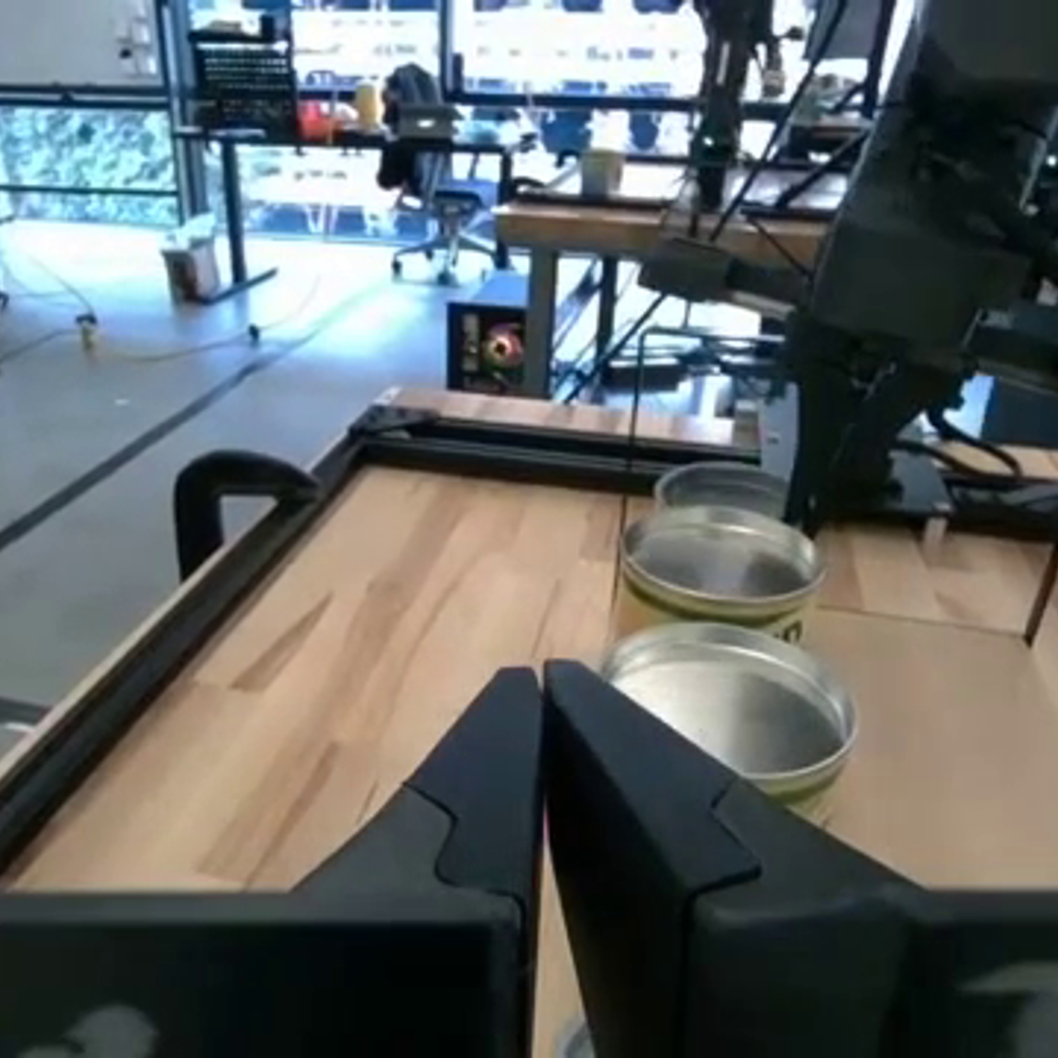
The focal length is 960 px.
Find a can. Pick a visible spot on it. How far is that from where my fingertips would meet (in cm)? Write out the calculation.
Where the fingertips would meet: pixel (535, 705), depth ≈ 11.0 cm
Can: pixel (721, 562), depth ≈ 31.8 cm
Ahead = object depth - fingertip depth = 31.8 - 11.0 = 20.8 cm
Right of the fingertips ≈ 8.2 cm
Down from the fingertips ≈ -1.1 cm
Total distance = sqrt(ahead^2 + right^2 + down^2) = sqrt(20.8^2 + 8.2^2 + (-1.1)^2) = 22.4 cm
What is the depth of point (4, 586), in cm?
223.2
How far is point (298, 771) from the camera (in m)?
0.437
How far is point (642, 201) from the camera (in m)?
2.044
